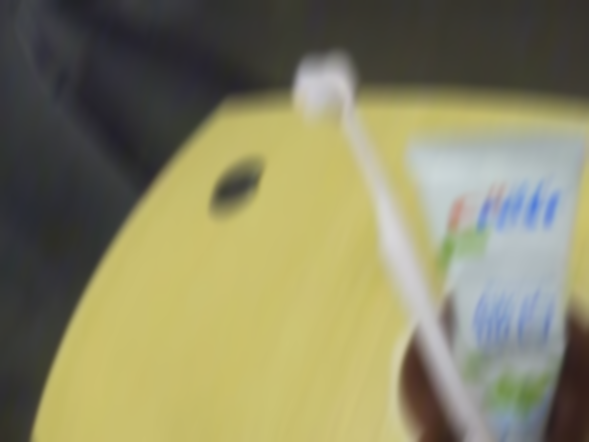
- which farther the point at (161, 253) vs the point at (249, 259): point at (161, 253)
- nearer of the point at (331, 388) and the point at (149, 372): point at (331, 388)
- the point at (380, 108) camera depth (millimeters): 560
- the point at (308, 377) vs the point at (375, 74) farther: point at (375, 74)
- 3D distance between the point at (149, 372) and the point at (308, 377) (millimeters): 189
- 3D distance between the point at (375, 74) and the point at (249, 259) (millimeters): 280
